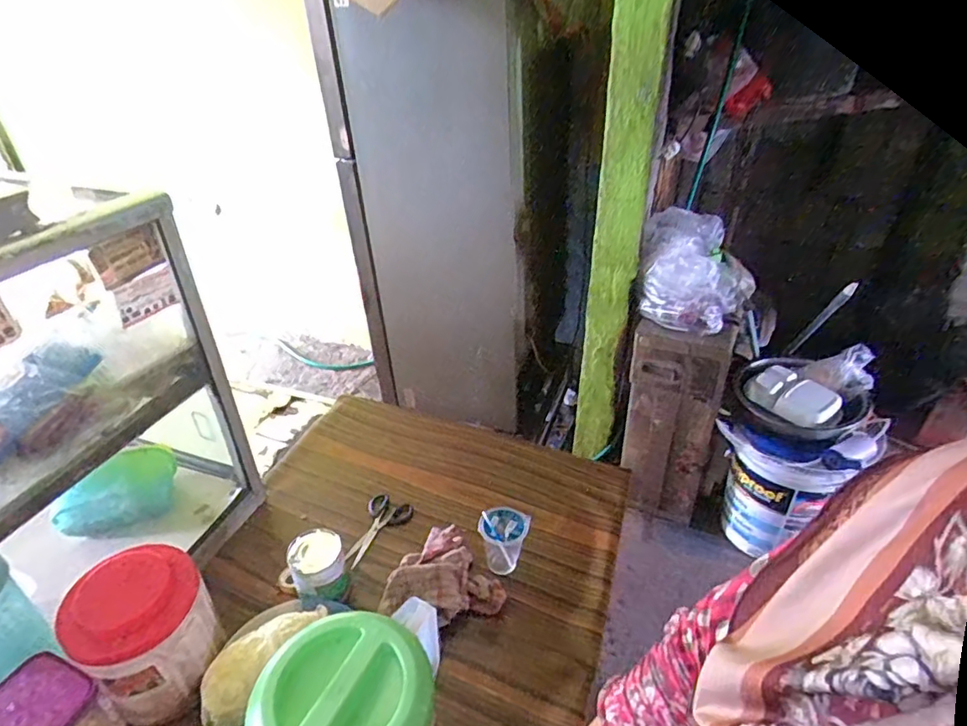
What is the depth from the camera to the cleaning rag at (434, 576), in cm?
84.4
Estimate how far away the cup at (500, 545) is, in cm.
86.3
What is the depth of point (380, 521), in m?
0.924
